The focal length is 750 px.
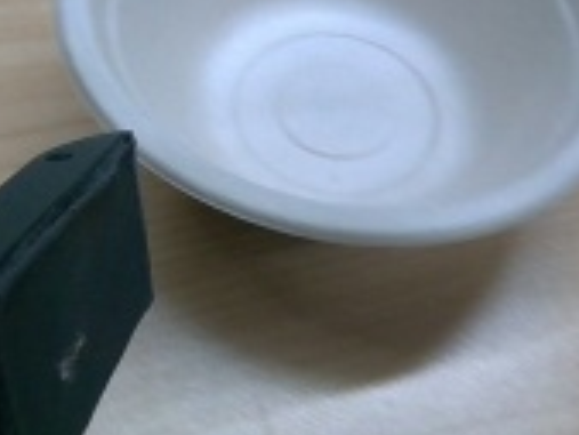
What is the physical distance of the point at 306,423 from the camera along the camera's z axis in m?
0.166

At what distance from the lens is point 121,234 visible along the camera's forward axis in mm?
100

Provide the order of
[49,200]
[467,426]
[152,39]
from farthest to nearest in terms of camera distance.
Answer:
[152,39] → [467,426] → [49,200]

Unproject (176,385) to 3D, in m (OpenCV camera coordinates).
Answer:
(-0.024, 0.037, 0.169)

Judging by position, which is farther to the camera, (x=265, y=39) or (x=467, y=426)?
(x=265, y=39)

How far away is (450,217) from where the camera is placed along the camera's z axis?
0.142 m

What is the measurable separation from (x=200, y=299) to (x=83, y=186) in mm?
91

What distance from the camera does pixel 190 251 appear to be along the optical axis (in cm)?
18.5

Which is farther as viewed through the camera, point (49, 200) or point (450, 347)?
point (450, 347)

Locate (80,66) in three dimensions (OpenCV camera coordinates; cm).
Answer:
(-4.1, -3.1, 15.5)

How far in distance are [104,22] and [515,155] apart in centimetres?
10.0

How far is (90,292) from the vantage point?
92mm

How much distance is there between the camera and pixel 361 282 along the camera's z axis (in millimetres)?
184

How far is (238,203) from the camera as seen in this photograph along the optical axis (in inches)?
5.60

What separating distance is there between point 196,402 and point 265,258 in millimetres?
38

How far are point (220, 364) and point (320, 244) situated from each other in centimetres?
3.9

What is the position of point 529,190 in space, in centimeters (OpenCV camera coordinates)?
(4.9, -0.6, 14.6)

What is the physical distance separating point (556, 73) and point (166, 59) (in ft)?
0.323

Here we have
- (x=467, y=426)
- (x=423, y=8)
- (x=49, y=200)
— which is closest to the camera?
(x=49, y=200)

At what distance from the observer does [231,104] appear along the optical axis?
203 mm

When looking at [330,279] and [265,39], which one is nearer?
[330,279]

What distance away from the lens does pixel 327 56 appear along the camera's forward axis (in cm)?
21.2

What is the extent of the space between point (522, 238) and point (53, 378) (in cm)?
14.1
